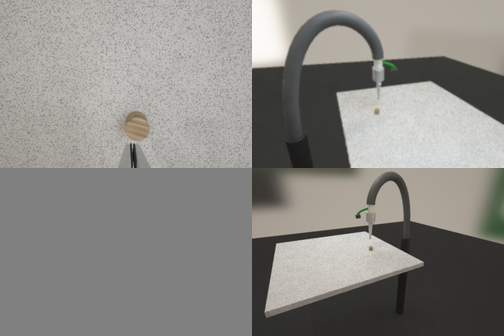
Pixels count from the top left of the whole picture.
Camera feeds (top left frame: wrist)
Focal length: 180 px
[INFO] jaw tip to the cylinder distance: 6.3 cm
